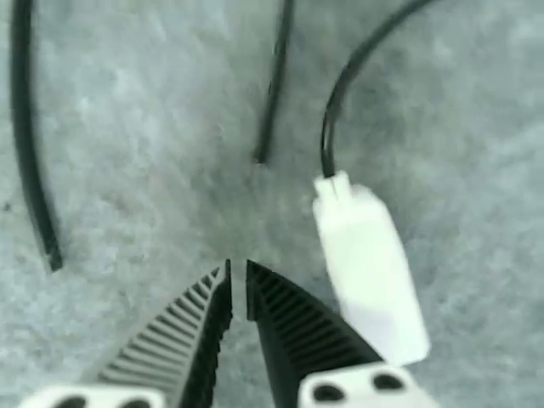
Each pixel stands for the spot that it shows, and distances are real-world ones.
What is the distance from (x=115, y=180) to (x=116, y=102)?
23 mm

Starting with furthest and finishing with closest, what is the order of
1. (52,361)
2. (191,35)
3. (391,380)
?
(52,361)
(191,35)
(391,380)

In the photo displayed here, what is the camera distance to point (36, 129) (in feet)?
0.367

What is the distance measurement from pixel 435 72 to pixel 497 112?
25 mm

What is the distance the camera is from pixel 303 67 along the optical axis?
0.114 metres

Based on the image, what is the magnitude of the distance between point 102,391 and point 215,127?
0.075 metres

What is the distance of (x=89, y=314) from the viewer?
0.127m

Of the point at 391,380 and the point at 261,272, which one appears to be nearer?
the point at 391,380

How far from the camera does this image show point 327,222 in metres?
0.108

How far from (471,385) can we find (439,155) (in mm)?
93

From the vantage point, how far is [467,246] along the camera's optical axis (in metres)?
0.134

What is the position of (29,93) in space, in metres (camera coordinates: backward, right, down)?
(-0.109, -0.068, -0.031)

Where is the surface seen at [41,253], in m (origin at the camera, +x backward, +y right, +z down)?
(-0.120, -0.072, 0.016)

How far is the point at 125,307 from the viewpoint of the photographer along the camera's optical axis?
128 millimetres

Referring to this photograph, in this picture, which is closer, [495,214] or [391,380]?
[391,380]

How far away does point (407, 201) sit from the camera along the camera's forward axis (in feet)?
0.419

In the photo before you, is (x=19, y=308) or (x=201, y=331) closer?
(x=201, y=331)

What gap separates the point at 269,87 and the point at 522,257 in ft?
0.353

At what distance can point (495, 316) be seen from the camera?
14.3cm

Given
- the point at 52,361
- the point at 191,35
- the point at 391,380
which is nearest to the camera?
the point at 391,380

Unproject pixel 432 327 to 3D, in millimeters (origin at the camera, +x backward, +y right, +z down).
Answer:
(-141, 59, 46)

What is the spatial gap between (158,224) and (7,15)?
0.232 ft

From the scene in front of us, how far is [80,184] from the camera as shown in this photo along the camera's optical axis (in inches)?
4.60
